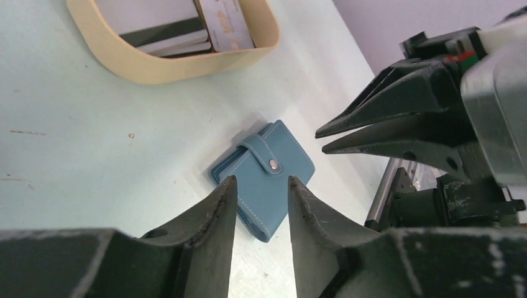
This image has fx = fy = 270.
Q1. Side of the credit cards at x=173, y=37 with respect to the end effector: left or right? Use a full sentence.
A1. Aligning the TCP with the credit cards at x=173, y=37 requires a shift to the left.

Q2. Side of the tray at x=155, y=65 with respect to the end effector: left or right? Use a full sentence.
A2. Aligning the TCP with the tray at x=155, y=65 requires a shift to the left.

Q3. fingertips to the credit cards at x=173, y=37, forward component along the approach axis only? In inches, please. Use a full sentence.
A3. The forward distance from the fingertips along the approach axis to the credit cards at x=173, y=37 is 5.0 inches.

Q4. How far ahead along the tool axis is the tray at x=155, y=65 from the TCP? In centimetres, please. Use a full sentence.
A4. Along where the gripper points, the separation between its tips and the tray at x=155, y=65 is 8.2 centimetres.

